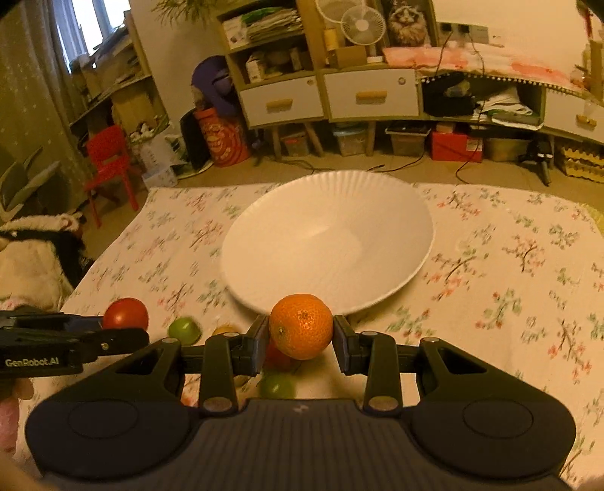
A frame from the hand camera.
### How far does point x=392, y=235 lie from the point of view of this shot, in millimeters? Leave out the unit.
270

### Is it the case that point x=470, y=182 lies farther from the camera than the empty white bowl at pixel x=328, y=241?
Yes.

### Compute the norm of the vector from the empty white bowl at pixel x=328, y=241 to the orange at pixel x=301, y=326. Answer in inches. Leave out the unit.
7.3

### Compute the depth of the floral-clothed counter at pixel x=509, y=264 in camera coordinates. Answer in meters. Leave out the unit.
0.223

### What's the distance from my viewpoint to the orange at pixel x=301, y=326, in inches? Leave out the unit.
5.2

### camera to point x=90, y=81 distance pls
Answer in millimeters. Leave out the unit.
1521

